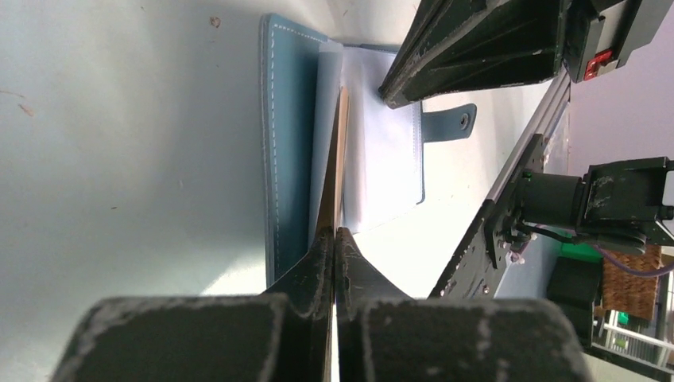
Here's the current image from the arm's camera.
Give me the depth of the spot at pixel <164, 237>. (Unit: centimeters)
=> approximately 12.2 centimeters
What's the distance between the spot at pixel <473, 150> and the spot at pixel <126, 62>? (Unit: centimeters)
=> approximately 28.8 centimeters
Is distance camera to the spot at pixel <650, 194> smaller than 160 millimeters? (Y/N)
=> N
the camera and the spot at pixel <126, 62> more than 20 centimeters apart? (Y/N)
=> N
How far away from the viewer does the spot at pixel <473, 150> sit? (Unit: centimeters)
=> approximately 32.1 centimeters
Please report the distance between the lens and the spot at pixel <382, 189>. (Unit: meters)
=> approximately 0.198 meters
